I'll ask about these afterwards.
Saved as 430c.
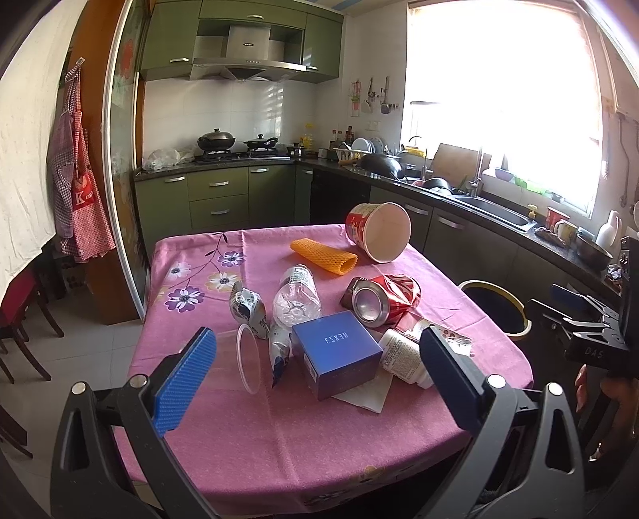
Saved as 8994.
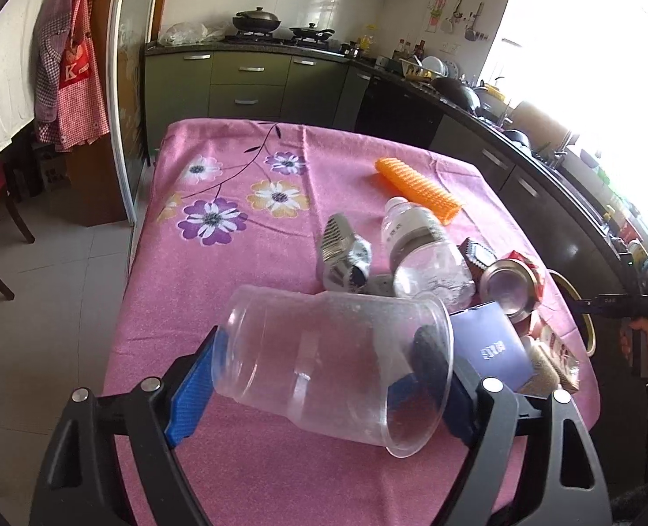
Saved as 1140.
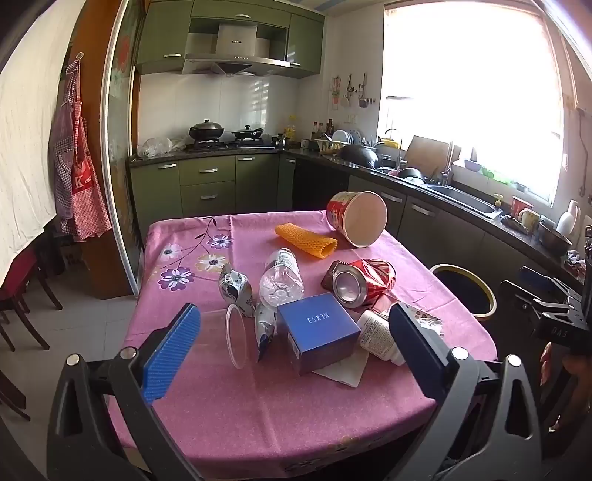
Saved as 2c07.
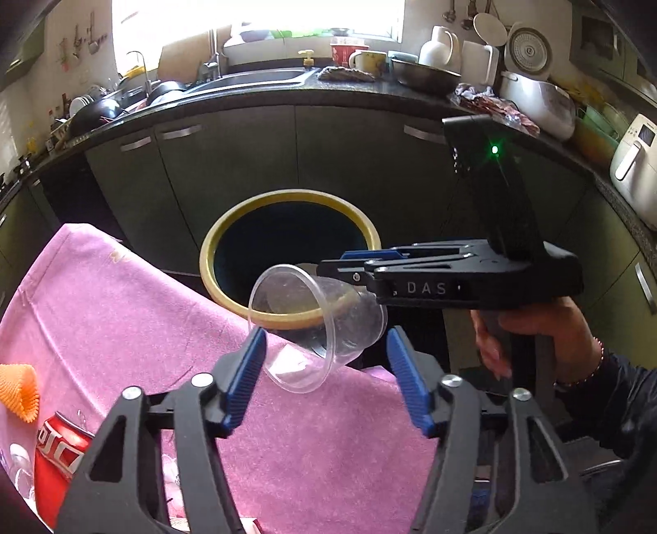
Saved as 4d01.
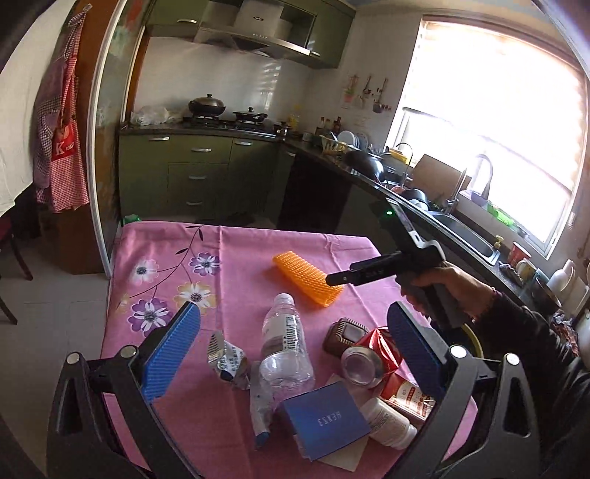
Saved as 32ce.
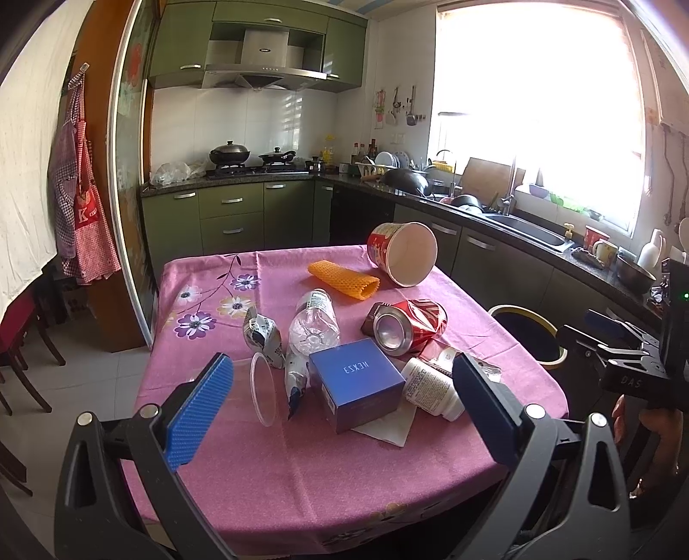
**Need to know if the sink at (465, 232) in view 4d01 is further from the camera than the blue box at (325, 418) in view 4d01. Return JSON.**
{"answer": true}

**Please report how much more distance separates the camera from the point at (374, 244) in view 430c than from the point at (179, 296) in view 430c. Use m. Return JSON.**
{"answer_m": 0.149}

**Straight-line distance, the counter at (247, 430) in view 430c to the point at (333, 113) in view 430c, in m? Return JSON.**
{"answer_m": 2.451}

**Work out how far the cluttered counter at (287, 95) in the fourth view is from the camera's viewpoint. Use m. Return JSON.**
{"answer_m": 0.435}

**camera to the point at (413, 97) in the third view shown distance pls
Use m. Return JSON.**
{"answer_m": 1.279}

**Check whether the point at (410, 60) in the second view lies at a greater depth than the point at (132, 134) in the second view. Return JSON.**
{"answer": true}

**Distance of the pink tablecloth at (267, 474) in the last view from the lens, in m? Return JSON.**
{"answer_m": 0.195}

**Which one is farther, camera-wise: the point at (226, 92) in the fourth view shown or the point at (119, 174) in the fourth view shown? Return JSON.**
{"answer": "point at (119, 174) in the fourth view shown"}

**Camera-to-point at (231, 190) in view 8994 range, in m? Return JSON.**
{"answer_m": 0.297}

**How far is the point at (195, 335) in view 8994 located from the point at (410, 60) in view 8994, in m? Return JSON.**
{"answer_m": 1.795}

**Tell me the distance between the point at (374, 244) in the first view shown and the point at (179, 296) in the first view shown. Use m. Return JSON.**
{"answer_m": 0.409}

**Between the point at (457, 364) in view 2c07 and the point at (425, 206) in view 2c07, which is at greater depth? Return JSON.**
{"answer": "point at (457, 364) in view 2c07"}

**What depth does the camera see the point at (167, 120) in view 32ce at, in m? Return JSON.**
{"answer_m": 1.467}

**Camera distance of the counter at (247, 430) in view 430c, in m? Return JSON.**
{"answer_m": 0.200}

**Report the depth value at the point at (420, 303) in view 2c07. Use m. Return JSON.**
{"answer_m": 0.118}

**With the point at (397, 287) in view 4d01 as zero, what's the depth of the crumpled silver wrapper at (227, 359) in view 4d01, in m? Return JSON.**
{"answer_m": -0.298}

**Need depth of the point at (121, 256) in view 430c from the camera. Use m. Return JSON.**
{"answer_m": 0.968}

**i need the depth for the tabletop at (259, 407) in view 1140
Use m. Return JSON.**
{"answer_m": 0.198}

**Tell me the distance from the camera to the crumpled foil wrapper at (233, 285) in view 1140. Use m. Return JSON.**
{"answer_m": 0.289}

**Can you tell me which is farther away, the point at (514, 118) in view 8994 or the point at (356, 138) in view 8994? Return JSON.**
{"answer": "point at (514, 118) in view 8994"}

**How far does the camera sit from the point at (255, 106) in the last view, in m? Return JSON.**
{"answer_m": 1.808}

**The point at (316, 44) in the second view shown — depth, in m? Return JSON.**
{"answer_m": 1.412}

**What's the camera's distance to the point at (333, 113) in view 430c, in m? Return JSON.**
{"answer_m": 2.048}

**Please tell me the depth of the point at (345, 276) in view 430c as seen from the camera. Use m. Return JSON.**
{"answer_m": 0.483}

